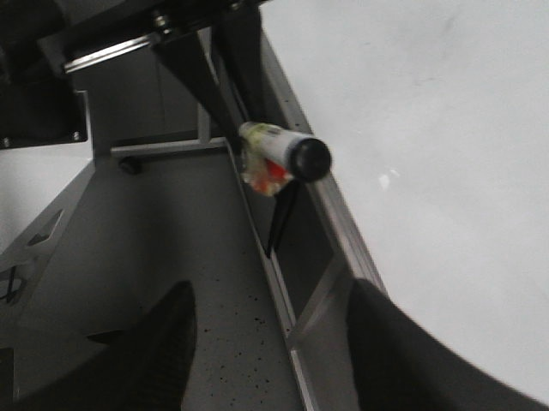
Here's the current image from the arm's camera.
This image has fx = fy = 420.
Q1. With point (x=364, y=305) as zero, what's the depth of the speckled grey floor at pixel (x=171, y=248)?
A1. 114.6 cm.

Q2. With point (x=465, y=212) as zero, what's the depth of point (x=59, y=265)?
A2. 88.1 cm.

Q3. With point (x=232, y=39) as zero, what's the depth of point (x=465, y=116)?
A3. 10.5 cm.

Q4. With point (x=452, y=358) as zero, what's the depth of point (x=470, y=360)?
A4. 19.8 cm.

